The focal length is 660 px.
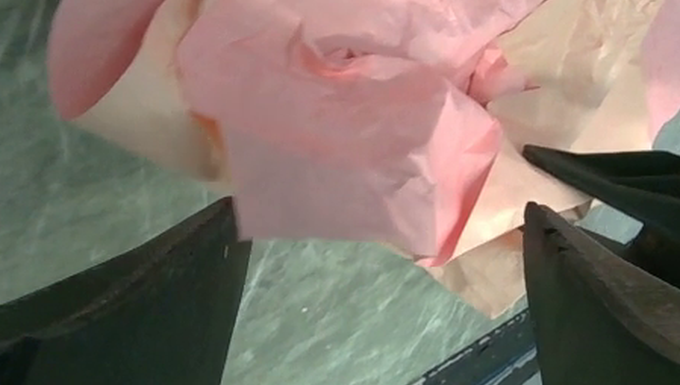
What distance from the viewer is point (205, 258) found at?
4.81 inches

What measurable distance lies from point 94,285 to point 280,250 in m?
0.200

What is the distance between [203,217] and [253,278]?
165 millimetres

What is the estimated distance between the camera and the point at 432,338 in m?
0.460

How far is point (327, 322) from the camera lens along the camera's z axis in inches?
13.93

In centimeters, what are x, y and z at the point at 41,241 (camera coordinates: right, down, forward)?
(-9.2, 1.5, 21.5)

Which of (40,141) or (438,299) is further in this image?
(438,299)

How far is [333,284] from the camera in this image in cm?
34.1

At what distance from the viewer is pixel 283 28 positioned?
0.644 ft

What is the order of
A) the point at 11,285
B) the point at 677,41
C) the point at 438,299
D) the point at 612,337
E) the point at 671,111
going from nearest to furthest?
1. the point at 612,337
2. the point at 11,285
3. the point at 438,299
4. the point at 677,41
5. the point at 671,111

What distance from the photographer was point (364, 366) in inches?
16.08

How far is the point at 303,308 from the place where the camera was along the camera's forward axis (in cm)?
33.2

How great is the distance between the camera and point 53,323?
0.084 meters

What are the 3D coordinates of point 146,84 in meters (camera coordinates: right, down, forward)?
(-0.049, -0.028, 0.173)

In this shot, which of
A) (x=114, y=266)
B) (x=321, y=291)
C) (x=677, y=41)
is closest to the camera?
(x=114, y=266)

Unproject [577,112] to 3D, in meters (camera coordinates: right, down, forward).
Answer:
(0.124, -0.041, 0.327)

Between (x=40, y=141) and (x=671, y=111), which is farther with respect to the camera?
(x=671, y=111)

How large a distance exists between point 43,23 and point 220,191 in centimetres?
9.2

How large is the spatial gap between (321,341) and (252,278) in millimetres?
85

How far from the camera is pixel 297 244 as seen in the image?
0.994 feet

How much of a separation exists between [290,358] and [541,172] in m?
0.163

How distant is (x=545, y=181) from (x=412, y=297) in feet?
0.535

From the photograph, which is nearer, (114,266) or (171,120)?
(114,266)
